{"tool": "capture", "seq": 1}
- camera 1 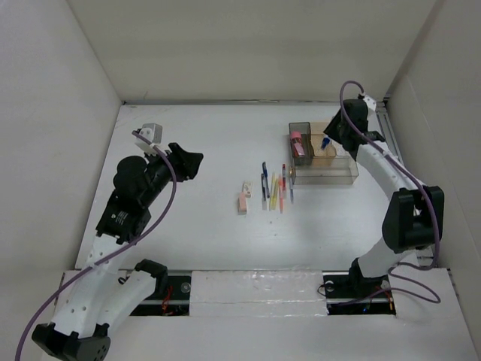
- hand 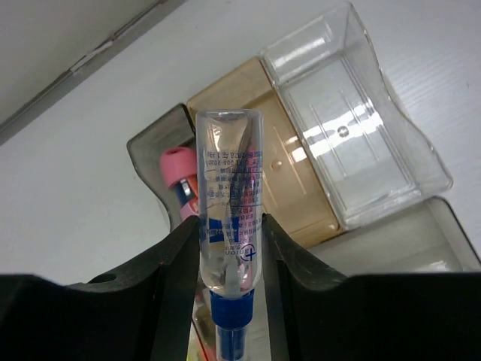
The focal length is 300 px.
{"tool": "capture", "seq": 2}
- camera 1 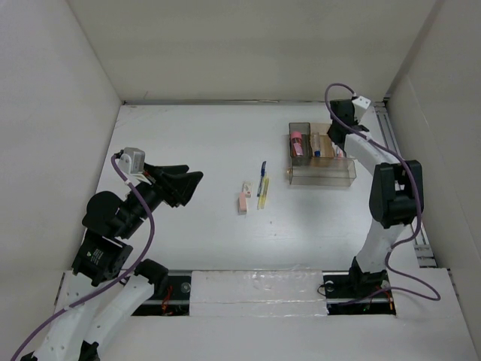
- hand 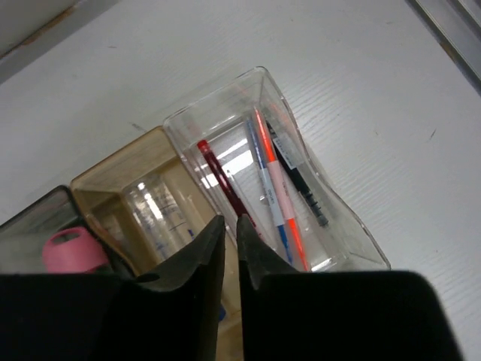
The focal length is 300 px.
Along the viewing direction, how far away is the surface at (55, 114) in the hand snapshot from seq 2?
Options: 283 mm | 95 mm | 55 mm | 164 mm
283 mm
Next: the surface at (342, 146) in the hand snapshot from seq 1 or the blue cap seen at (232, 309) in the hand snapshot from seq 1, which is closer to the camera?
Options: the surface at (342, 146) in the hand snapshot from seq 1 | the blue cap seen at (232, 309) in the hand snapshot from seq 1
the blue cap seen at (232, 309) in the hand snapshot from seq 1
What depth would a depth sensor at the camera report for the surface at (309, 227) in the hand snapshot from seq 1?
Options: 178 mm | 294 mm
294 mm
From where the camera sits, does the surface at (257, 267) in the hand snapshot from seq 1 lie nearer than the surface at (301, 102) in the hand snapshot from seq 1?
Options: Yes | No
Yes
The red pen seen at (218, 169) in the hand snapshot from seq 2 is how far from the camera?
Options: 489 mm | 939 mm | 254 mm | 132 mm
254 mm
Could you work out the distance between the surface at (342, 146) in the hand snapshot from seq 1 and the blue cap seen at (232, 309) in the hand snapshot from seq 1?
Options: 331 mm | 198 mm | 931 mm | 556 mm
198 mm
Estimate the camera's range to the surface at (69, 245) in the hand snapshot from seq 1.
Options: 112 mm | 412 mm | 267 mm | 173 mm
412 mm
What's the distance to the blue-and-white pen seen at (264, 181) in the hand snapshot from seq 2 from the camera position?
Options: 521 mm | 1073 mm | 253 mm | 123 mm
253 mm
